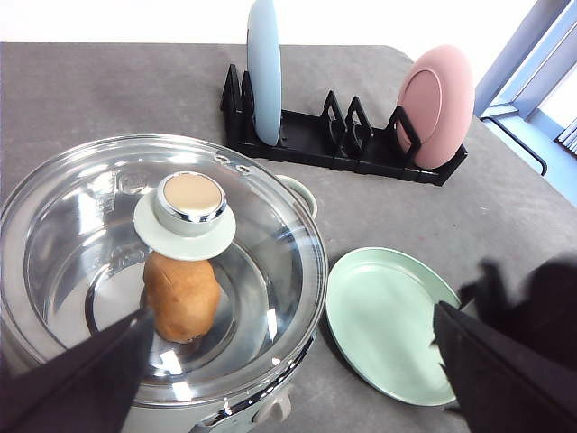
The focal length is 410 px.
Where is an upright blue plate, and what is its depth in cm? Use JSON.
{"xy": [263, 73], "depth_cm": 51.3}
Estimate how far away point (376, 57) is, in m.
1.073
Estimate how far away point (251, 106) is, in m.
0.589
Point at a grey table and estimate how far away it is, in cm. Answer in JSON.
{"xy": [109, 90], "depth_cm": 62.7}
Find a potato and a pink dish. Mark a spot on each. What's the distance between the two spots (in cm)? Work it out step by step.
Potato: pixel (181, 299), depth ≈ 33.3 cm
Pink dish: pixel (437, 103), depth ≈ 64.4 cm
Difference across the image ≈ 39.6 cm
Depth difference = 64.4 - 33.3 = 31.1 cm
Distance = sqrt(difference across the image^2 + depth difference^2) = sqrt(39.6^2 + 31.1^2) = 50.4 cm
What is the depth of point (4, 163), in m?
0.480
